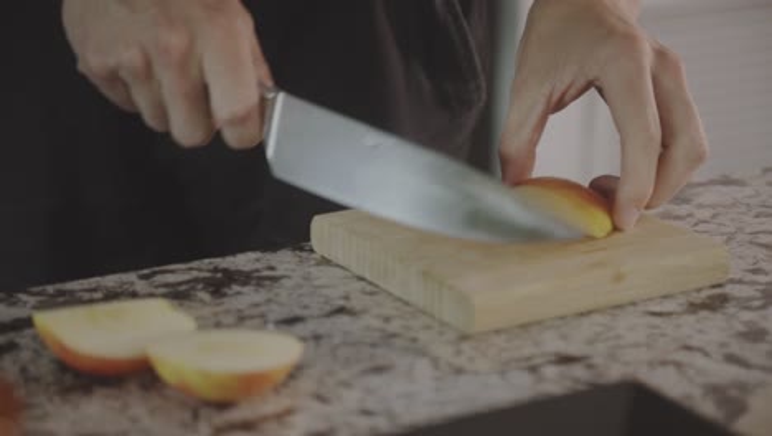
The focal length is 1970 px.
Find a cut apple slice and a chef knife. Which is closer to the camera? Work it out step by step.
Cut apple slice: pixel (109, 332), depth ~ 93.6 cm
Chef knife: pixel (393, 177), depth ~ 103.4 cm
Depths: 93.6 < 103.4
Answer: cut apple slice
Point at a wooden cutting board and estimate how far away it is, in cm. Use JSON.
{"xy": [520, 270], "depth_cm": 101.6}
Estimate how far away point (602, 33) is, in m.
1.13
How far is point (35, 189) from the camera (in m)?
1.29
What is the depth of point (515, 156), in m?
1.14
